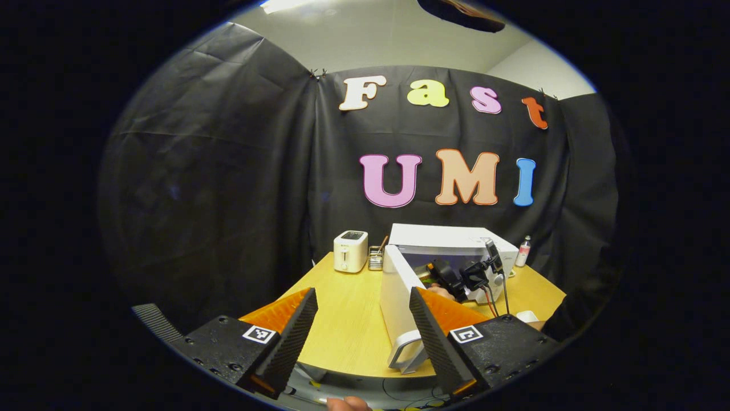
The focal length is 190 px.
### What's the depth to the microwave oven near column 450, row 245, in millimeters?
It's 447 millimeters away.

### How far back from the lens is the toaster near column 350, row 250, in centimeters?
I'd estimate 69.6 centimeters.

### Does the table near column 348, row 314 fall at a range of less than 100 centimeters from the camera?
yes

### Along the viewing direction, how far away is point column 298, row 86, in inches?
Approximately 29.1 inches.

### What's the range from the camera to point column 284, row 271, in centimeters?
The depth is 75.5 centimeters.

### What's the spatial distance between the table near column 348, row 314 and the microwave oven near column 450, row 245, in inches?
My estimate is 14.4 inches.

